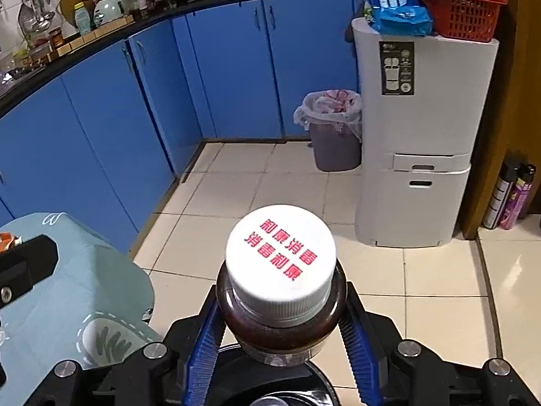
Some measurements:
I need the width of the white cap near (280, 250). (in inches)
Approximately 1.1 in
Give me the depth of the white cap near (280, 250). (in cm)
Approximately 8.0 cm
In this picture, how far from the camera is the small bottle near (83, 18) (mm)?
Approximately 1146 mm
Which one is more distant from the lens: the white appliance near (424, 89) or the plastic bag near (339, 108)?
The plastic bag
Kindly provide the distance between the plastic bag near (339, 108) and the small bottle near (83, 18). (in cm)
Approximately 139.9 cm
